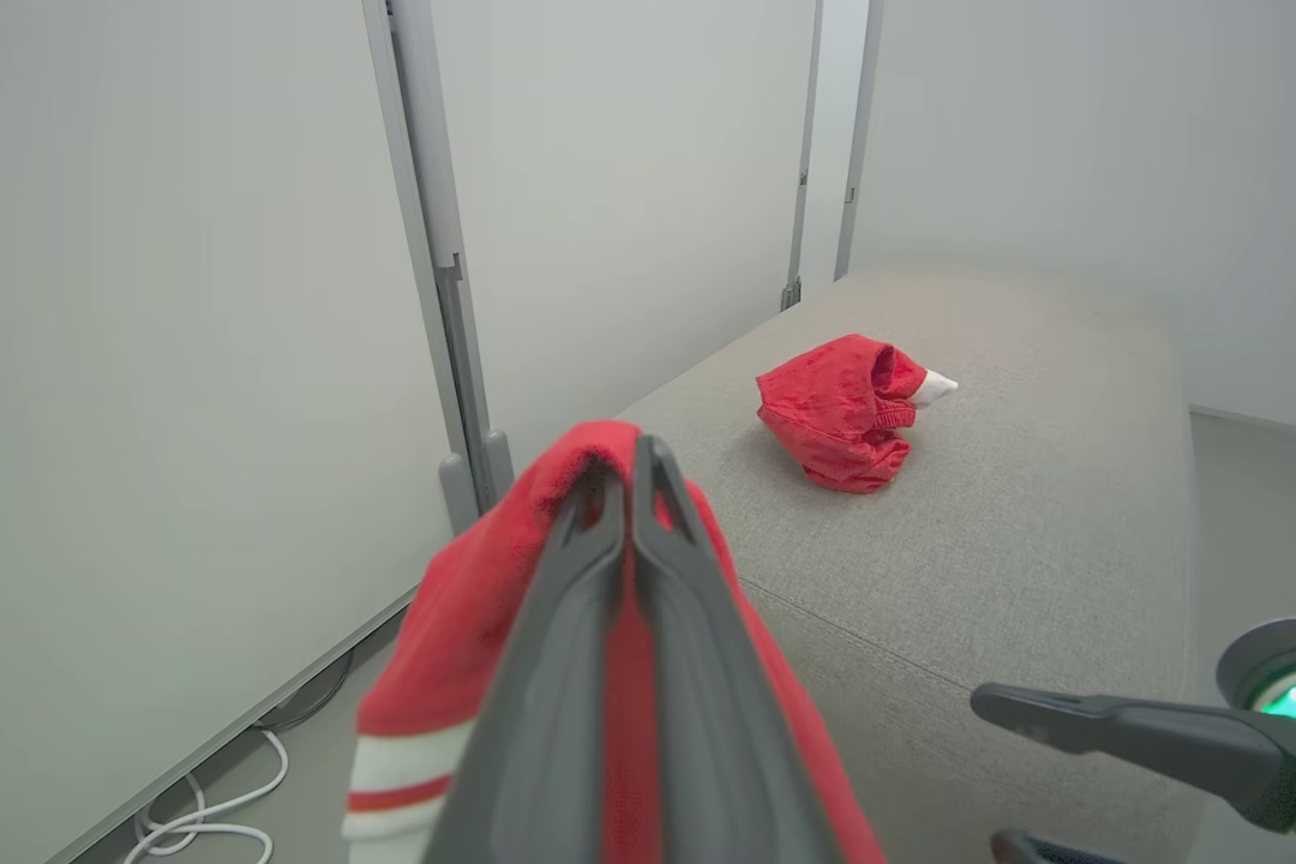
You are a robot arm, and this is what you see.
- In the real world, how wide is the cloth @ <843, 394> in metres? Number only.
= 0.124
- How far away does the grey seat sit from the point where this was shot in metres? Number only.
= 0.409
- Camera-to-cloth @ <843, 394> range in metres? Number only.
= 0.450
